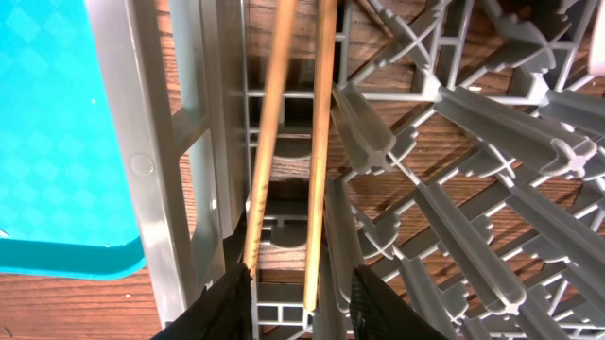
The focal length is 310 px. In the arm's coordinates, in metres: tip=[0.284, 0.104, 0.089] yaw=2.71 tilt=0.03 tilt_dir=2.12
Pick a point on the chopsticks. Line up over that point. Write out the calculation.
Chopsticks: at (321, 142)
Spot straight below the gripper: (297, 162)
Offset right in the image ≈ 0.011 m
Offset up in the image ≈ 0.022 m
Image right, in the arm's axes = (cos(yaw), sin(yaw)) = (cos(2.71), sin(2.71)) = (-0.908, 0.418)
Image up, in the arm's axes = (-sin(yaw), cos(yaw)) = (-0.418, -0.908)
Move = offset right × image right + offset up × image up = 0.011 × (-0.908, 0.418) + 0.022 × (-0.418, -0.908) = (-0.019, -0.015) m
New position = tip + move = (0.284, 0.104) + (-0.019, -0.015) = (0.265, 0.089) m
Length of the move = √((-0.019)² + (-0.015)²) = 0.024 m
Lined up before moving (within 0.02 m)? 0.024 ≥ 0.02, so no
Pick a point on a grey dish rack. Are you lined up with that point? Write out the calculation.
Grey dish rack: at (180, 142)
Spot straight below the gripper: (297, 162)
Offset right in the image ≈ -0.032 m
Offset up in the image ≈ 0.044 m
Image right, in the arm's axes = (cos(yaw), sin(yaw)) = (cos(2.71), sin(2.71)) = (-0.908, 0.418)
Image up, in the arm's axes = (-sin(yaw), cos(yaw)) = (-0.418, -0.908)
Move = offset right × image right + offset up × image up = -0.032 × (-0.908, 0.418) + 0.044 × (-0.418, -0.908) = (0.011, -0.053) m
New position = tip + move = (0.284, 0.104) + (0.011, -0.053) = (0.295, 0.051) m
Length of the move = √(0.011² + (-0.053)²) = 0.054 m
Lined up (within 0.02 m)? 0.054 ≥ 0.02, so no
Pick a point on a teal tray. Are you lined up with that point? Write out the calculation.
Teal tray: at (57, 142)
Spot straight below the gripper: (297, 162)
Offset right in the image ≈ -0.138 m
Offset up in the image ≈ 0.011 m
Image right, in the arm's axes = (cos(yaw), sin(yaw)) = (cos(2.71), sin(2.71)) = (-0.908, 0.418)
Image up, in the arm's axes = (-sin(yaw), cos(yaw)) = (-0.418, -0.908)
Move = offset right × image right + offset up × image up = -0.138 × (-0.908, 0.418) + 0.011 × (-0.418, -0.908) = (0.121, -0.068) m
New position = tip + move = (0.284, 0.104) + (0.121, -0.068) = (0.405, 0.036) m
Length of the move = √(0.121² + (-0.068)²) = 0.139 m
Lined up (within 0.02 m)? 0.139 ≥ 0.02, so no
